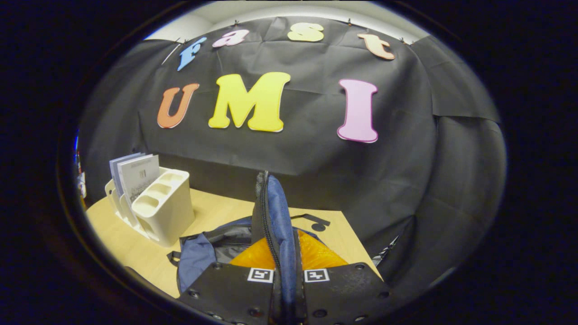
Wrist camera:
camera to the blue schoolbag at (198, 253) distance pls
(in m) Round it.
Estimated at 0.27 m.
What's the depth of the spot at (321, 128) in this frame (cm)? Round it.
Depth: 50 cm.
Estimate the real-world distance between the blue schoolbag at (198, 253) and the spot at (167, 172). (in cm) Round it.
roughly 32 cm
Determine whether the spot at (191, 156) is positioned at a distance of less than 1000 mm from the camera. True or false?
True.
